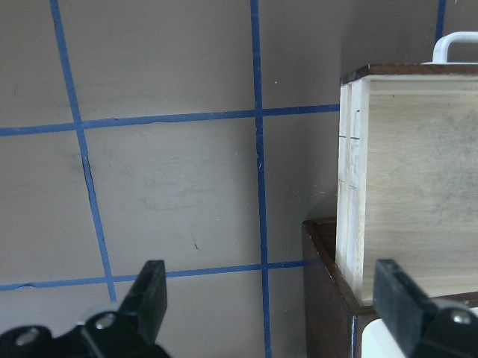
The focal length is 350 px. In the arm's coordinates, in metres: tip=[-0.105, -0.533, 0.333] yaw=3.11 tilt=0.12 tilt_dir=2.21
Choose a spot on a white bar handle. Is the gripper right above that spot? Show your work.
White bar handle: at (464, 36)
Where the gripper would land: (240, 135)
Offset right in the picture ≈ 0.208 m
Offset up in the picture ≈ 0.111 m
Picture right, in the arm's axes = (cos(yaw), sin(yaw)) = (cos(3.11), sin(3.11)) = (-1.000, 0.032)
Picture up, in the arm's axes = (-sin(yaw), cos(yaw)) = (-0.032, -1.000)
Move = offset right × picture right + offset up × picture up = 0.208 × (-1.000, 0.032) + 0.111 × (-0.032, -1.000) = (-0.212, -0.104) m
Target = tip + move = (-0.105, -0.533) + (-0.212, -0.104) = (-0.317, -0.637) m
Distance to move = √((-0.212)² + (-0.104)²) = 0.236 m
Lined up (within 0.02 m)? 0.236 ≥ 0.02, so no
